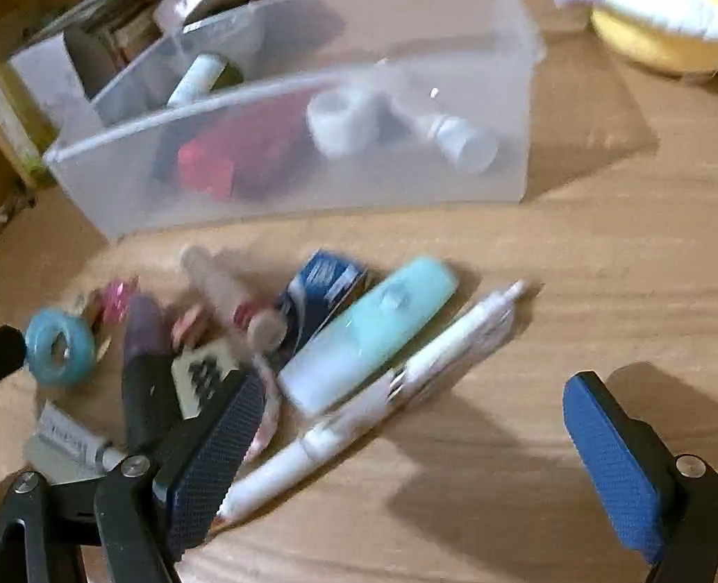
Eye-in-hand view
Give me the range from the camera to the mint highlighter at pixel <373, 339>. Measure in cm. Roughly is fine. 15 cm.
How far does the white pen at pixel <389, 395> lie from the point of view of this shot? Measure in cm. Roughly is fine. 14 cm.
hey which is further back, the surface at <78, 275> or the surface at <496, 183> The surface at <78, 275>.
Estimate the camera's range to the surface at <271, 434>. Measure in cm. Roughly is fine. 14 cm.
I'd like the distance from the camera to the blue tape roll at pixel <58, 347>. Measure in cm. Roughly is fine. 19 cm.
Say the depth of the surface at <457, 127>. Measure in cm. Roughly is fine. 15 cm.
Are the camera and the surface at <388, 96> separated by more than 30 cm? No.
